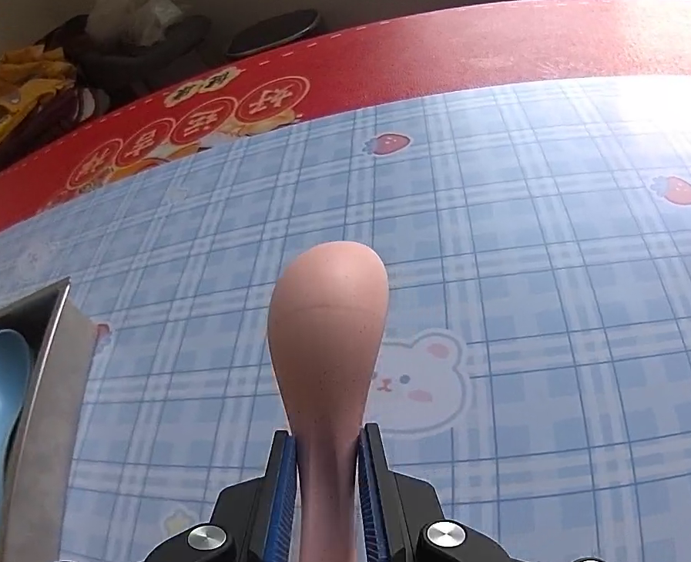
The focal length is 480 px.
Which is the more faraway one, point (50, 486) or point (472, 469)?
point (50, 486)
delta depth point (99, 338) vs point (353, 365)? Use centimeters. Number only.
14.4
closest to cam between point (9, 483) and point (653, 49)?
point (9, 483)
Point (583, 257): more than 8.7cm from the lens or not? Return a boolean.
True
